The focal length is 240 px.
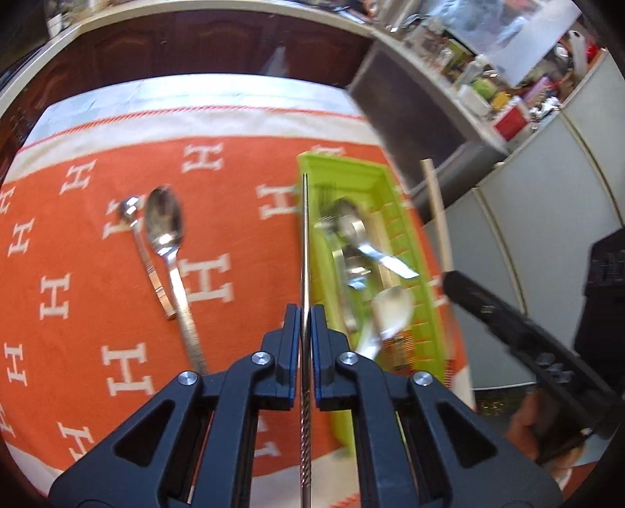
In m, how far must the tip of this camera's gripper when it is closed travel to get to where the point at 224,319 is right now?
0.10

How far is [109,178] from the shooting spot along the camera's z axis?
0.20 metres

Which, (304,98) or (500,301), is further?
(304,98)

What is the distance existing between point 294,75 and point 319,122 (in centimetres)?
65.4

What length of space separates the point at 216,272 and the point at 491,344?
2.234ft

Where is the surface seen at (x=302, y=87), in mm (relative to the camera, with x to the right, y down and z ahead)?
(-7, -312, 399)

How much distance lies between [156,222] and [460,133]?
0.69 metres

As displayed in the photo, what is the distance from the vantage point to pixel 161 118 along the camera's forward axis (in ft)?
0.84

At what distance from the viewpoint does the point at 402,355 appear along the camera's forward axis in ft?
0.72

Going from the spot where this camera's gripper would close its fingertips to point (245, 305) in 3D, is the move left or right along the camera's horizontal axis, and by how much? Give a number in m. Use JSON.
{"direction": "left", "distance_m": 0.053}

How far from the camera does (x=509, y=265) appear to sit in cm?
42.3

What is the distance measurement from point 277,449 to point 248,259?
17.9cm

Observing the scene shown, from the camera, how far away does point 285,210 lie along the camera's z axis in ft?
0.84

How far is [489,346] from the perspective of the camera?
47.0cm

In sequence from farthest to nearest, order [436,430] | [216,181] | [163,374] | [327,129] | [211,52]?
1. [211,52]
2. [327,129]
3. [216,181]
4. [163,374]
5. [436,430]

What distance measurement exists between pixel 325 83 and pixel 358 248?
0.93 m

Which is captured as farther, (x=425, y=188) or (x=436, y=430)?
(x=425, y=188)

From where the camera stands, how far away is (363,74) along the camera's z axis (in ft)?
2.53

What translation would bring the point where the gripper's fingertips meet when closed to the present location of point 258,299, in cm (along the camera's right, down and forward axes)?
(-4.2, 1.3, 7.6)

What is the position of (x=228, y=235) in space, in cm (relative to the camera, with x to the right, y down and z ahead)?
(-7.5, -1.1, 22.3)

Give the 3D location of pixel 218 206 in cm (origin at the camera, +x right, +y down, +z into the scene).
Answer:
(-9.0, -4.1, 23.2)

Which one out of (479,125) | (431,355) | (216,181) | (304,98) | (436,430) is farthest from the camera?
(479,125)

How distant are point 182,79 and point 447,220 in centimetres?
72.7

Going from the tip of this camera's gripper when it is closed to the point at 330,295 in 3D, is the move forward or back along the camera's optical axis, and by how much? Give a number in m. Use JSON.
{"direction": "forward", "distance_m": 0.052}

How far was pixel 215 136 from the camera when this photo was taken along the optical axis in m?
0.27

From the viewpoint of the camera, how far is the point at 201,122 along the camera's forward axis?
0.27 m
